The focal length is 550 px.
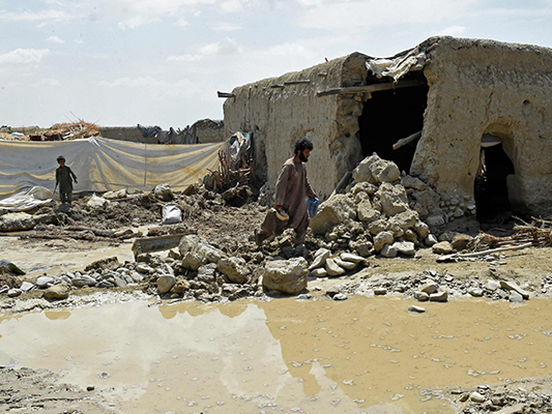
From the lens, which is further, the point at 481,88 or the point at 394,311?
the point at 481,88

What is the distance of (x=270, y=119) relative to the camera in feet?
39.7

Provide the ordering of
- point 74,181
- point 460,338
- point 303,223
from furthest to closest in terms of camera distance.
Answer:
point 74,181, point 303,223, point 460,338

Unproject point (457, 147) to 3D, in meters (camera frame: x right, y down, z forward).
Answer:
(2.67, -0.88, 7.99)

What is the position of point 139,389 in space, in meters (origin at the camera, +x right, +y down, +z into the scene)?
(-0.98, 1.31, 4.01)

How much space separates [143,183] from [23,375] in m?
9.57

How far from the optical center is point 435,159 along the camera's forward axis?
791cm

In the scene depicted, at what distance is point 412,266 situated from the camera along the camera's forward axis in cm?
651

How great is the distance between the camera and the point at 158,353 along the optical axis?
4674mm

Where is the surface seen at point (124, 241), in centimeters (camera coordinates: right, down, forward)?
(-254, 58, 941)

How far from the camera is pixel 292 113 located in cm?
1082

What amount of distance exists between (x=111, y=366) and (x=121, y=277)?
2333 millimetres

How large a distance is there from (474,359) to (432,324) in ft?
2.66

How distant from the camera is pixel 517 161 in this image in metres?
8.40

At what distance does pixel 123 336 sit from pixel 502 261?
4.32m

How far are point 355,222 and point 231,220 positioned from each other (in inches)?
163

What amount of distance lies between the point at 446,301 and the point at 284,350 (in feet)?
6.42

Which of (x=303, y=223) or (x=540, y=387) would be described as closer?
(x=540, y=387)

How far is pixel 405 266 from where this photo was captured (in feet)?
21.4

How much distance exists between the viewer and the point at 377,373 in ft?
13.5

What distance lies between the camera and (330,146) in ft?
30.1

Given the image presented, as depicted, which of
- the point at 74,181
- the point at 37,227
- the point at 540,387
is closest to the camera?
the point at 540,387

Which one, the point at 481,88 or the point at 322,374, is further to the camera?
the point at 481,88
